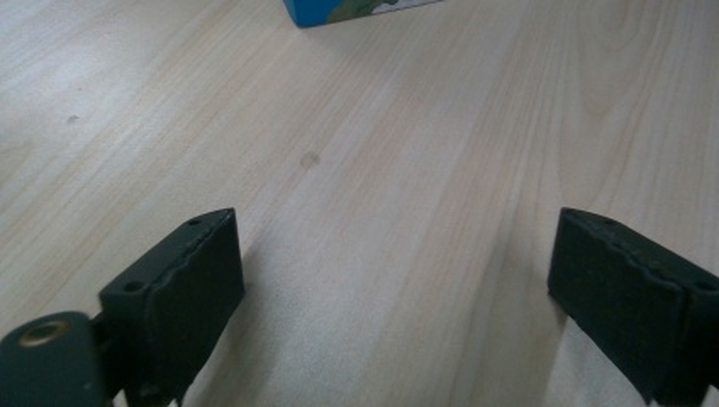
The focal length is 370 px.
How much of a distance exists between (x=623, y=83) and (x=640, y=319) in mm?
110

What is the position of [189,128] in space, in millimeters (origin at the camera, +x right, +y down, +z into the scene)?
(-58, -26, 125)

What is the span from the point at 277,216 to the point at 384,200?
0.032 metres

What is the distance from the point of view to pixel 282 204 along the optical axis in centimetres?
11.1

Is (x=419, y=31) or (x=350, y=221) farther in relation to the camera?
(x=419, y=31)

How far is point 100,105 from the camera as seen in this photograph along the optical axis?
12.9 centimetres

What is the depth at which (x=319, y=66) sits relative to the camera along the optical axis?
140 millimetres

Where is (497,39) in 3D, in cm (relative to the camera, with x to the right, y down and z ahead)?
(5.7, -6.6, 14.8)

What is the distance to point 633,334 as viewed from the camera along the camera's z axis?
65mm

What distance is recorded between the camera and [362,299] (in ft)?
0.320

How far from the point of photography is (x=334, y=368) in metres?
0.089

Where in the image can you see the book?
(356, 7)

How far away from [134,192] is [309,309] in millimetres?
66

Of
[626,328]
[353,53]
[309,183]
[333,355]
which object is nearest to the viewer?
[626,328]

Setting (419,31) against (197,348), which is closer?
(197,348)

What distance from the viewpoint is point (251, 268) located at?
0.332ft

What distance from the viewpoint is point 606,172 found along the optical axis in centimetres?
11.8

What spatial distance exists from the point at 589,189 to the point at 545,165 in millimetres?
15
